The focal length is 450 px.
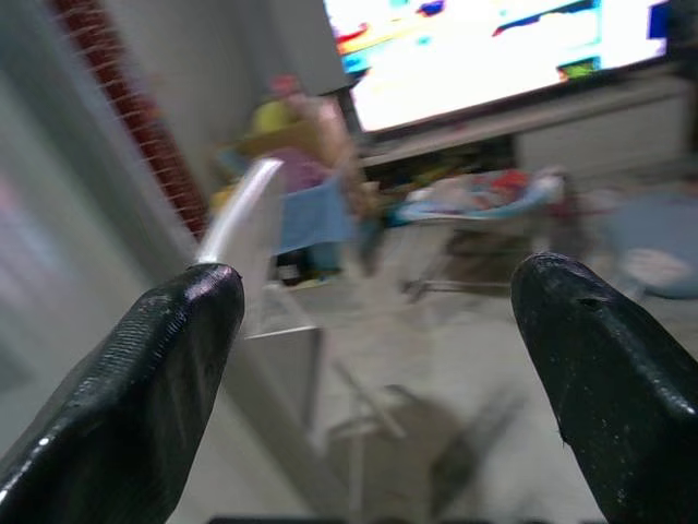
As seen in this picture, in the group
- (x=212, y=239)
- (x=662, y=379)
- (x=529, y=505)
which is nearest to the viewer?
(x=662, y=379)

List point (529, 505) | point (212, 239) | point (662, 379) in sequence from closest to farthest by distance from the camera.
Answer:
point (662, 379)
point (212, 239)
point (529, 505)

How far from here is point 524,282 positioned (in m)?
0.097

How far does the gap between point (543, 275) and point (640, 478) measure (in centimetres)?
3.9

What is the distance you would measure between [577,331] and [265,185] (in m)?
0.580

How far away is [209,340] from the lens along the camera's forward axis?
81 mm

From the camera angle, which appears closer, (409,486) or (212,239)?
(212,239)

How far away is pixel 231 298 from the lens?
0.310ft

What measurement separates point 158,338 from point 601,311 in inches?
2.75

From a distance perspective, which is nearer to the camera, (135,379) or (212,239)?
(135,379)

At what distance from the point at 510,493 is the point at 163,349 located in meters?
0.948

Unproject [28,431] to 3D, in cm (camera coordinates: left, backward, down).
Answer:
(4.0, -5.5, 2.1)

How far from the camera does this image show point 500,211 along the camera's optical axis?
1018mm

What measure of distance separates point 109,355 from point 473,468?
0.968 meters

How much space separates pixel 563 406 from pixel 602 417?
0.040 feet

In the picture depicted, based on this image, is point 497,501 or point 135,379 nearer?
point 135,379

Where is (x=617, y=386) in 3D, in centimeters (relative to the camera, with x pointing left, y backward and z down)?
(-4.0, -6.7, 1.9)

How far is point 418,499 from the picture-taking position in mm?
881

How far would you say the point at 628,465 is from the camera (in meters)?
0.065

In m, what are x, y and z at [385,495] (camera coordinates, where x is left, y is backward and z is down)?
(-0.071, -0.907, 0.480)

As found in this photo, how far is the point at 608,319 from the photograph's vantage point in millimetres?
70

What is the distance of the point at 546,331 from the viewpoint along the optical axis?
0.086m

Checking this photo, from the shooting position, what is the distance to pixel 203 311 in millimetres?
78
